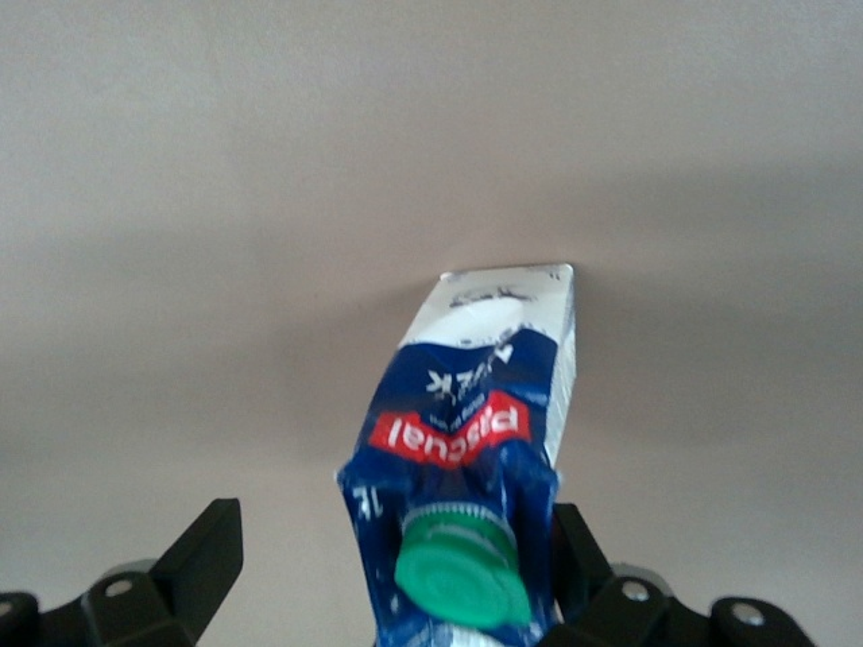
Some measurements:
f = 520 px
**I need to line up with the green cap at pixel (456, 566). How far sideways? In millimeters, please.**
About 16mm to the right.

